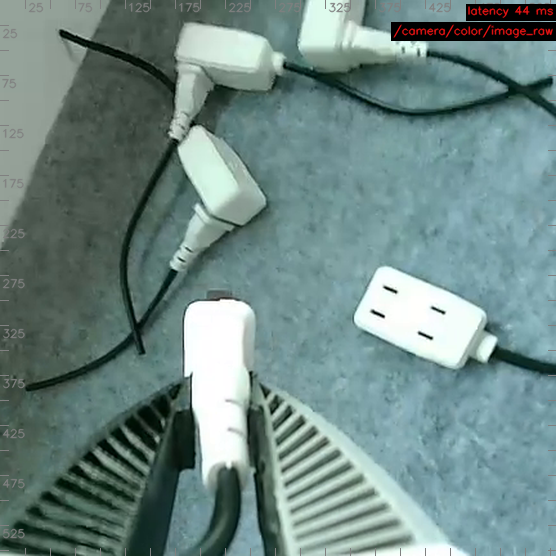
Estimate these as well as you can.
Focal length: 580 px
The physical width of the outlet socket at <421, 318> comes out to 0.03m.
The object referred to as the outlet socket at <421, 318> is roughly 0.06m long.
